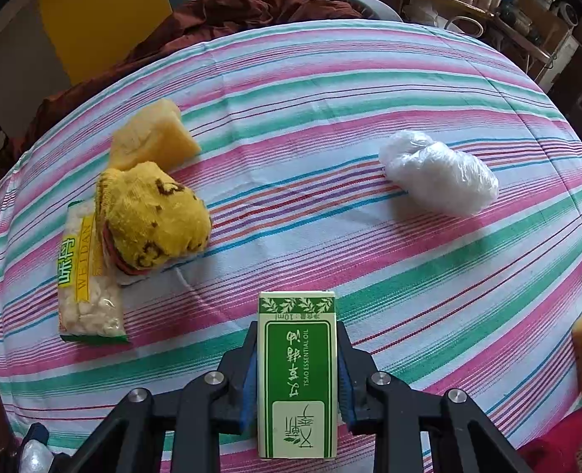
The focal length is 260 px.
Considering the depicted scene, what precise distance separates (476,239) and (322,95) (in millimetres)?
163

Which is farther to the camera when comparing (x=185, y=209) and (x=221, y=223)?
(x=221, y=223)

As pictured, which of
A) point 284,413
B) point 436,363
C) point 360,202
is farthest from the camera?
point 360,202

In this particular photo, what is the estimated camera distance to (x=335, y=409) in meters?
0.083

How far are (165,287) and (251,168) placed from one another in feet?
0.310

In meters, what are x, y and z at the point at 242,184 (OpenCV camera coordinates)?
(-0.032, -0.034, 0.162)

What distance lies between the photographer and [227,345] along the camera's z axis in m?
0.127

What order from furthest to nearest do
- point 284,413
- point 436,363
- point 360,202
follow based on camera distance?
point 360,202 → point 436,363 → point 284,413

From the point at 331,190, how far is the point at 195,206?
8.2 centimetres

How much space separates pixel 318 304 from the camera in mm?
103

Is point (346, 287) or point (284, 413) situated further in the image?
point (346, 287)

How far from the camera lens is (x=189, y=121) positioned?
190 millimetres

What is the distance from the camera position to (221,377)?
7.5 centimetres

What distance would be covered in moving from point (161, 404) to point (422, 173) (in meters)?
0.159

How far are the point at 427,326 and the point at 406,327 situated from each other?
0.014 meters

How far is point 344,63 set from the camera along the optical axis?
21.1cm

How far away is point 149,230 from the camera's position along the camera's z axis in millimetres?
111

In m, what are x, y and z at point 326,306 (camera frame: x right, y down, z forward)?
(0.015, 0.029, 0.102)

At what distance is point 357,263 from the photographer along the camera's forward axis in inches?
5.50

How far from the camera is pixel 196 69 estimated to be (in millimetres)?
222

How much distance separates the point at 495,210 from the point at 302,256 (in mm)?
151

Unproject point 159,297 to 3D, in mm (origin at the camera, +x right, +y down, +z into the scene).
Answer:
(-80, 36, 138)
